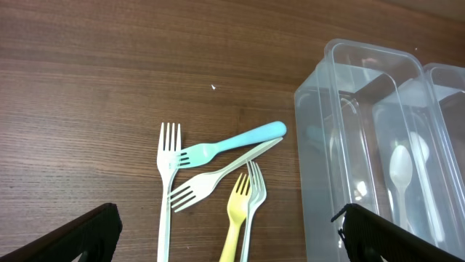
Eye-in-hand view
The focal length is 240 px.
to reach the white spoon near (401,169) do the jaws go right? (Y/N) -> Y
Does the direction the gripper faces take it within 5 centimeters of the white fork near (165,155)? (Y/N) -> N
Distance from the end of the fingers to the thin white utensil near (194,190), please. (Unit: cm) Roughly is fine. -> 18
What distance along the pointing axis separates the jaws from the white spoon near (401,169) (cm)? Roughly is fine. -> 19
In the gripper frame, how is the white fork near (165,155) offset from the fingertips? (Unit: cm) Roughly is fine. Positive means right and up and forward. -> -8, -7, 16
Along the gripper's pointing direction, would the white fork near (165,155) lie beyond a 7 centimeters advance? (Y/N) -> Y
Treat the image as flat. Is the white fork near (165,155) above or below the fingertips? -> above
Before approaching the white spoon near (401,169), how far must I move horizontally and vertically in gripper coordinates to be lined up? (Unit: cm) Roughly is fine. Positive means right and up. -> 23, -11
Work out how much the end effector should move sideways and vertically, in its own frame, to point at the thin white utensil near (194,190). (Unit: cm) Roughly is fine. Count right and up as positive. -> -4, -11
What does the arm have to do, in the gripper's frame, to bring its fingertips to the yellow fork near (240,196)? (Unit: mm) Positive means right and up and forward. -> 11, -119, 145
